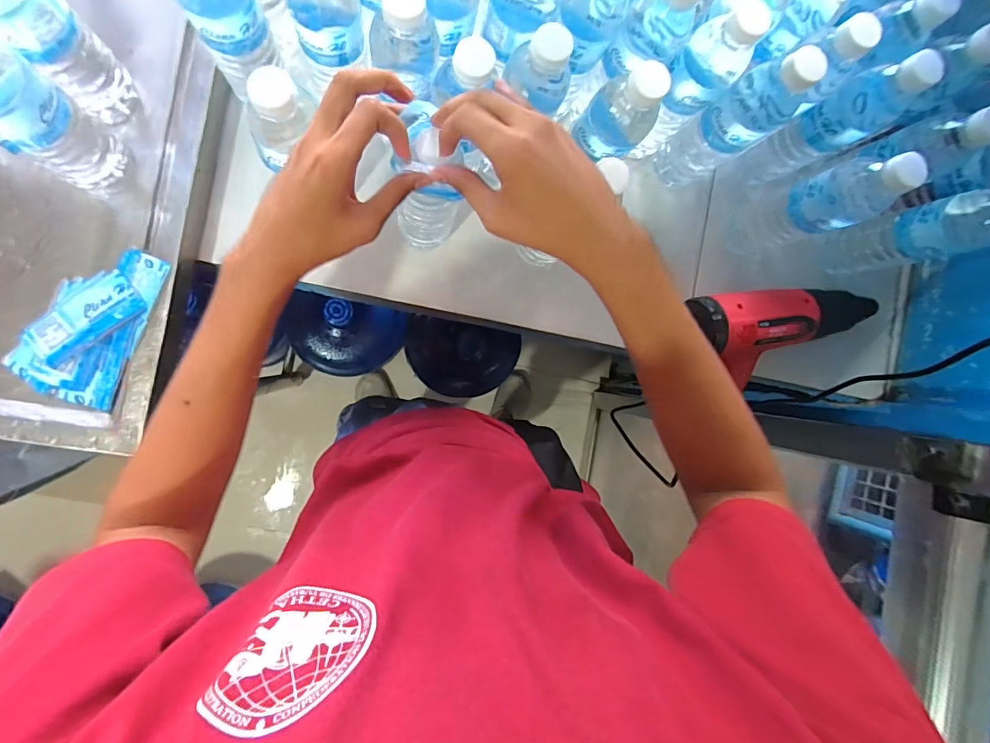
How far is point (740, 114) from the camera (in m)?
0.470
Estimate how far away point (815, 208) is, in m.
0.474
